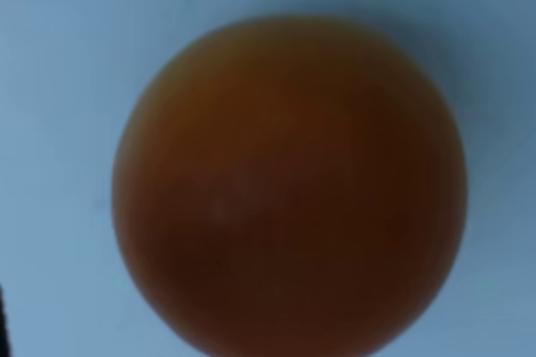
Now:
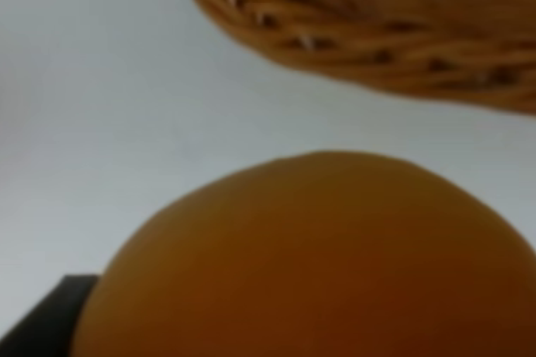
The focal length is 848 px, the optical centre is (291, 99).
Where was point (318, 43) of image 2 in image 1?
out of view
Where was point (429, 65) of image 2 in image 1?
out of view
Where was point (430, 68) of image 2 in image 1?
out of view
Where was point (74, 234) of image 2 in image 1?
out of view
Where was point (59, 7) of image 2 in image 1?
out of view
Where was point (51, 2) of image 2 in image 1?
out of view
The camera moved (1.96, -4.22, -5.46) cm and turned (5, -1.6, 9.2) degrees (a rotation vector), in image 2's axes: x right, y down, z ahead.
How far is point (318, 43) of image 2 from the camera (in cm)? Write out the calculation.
Same point in image 1: out of view, so can't triangulate
Depth ≈ 17.5 cm
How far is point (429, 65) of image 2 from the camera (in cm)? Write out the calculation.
Same point in image 1: out of view, so can't triangulate
Depth ≈ 17.5 cm
